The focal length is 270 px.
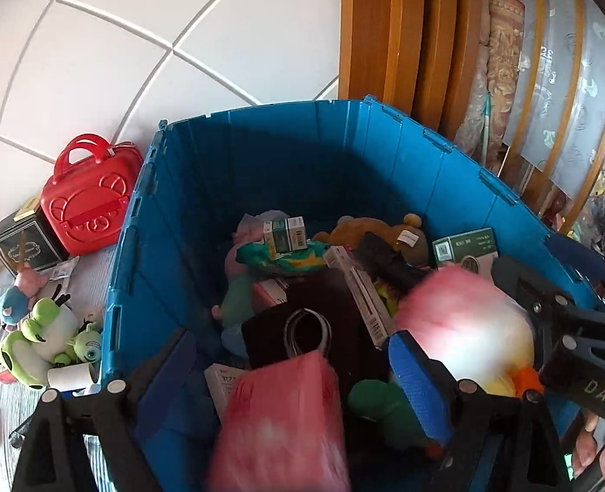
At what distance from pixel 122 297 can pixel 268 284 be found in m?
0.213

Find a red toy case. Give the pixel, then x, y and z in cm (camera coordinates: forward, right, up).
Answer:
[88, 204], at (45.2, -48.3, 10.2)

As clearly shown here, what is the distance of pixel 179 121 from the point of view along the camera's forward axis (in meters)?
0.382

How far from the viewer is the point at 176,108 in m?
0.556

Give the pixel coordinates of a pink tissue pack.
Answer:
(282,433)

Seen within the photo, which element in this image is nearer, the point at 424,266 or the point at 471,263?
the point at 471,263

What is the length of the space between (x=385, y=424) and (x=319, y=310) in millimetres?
126

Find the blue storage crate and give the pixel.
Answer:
(187, 208)

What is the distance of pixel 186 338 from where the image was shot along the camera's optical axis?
0.097 meters

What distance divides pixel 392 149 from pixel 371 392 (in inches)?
14.66

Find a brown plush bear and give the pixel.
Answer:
[358,230]

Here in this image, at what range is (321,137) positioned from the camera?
1.593 feet

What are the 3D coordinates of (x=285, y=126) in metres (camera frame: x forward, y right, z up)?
(0.449, -0.030, 0.218)

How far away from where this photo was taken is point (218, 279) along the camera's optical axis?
41.9 centimetres

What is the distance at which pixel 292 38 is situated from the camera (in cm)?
53.5

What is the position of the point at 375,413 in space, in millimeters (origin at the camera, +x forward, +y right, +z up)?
(180, 62, -135)

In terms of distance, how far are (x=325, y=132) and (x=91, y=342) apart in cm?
59.0

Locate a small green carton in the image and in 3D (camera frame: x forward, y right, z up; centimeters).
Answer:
[284, 234], at (35.1, -2.4, 1.5)

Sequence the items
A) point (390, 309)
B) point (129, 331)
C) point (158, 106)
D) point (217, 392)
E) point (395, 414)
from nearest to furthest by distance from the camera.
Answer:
point (129, 331) → point (395, 414) → point (217, 392) → point (390, 309) → point (158, 106)

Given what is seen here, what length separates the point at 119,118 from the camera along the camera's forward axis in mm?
499

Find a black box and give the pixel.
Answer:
(26, 243)

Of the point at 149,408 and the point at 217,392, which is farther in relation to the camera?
the point at 217,392

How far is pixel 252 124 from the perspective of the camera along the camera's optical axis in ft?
1.406
